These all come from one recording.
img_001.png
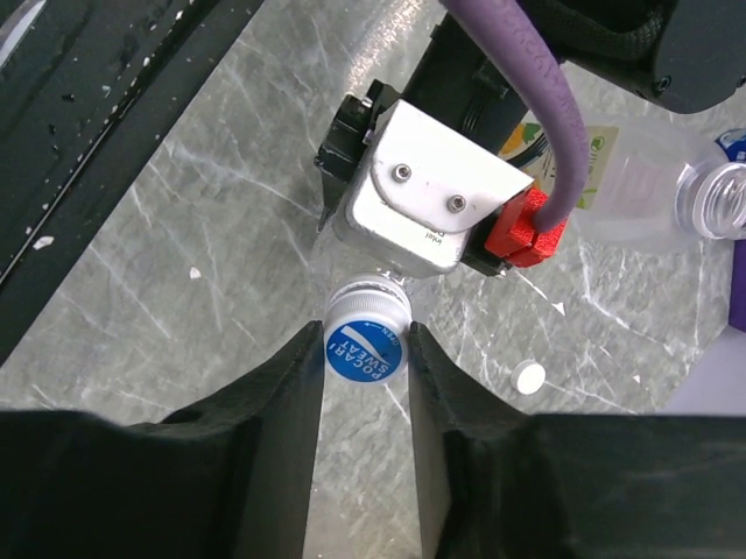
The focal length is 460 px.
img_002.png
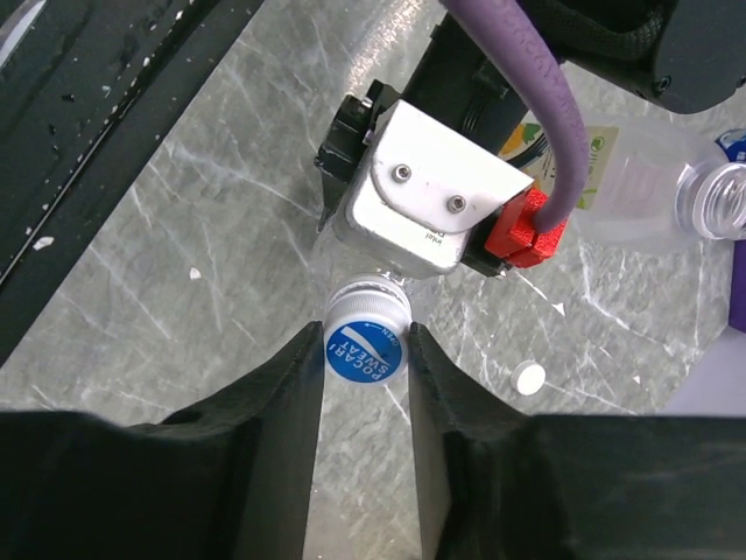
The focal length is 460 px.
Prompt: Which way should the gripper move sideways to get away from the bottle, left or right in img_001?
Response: left

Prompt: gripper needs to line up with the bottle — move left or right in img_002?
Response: right

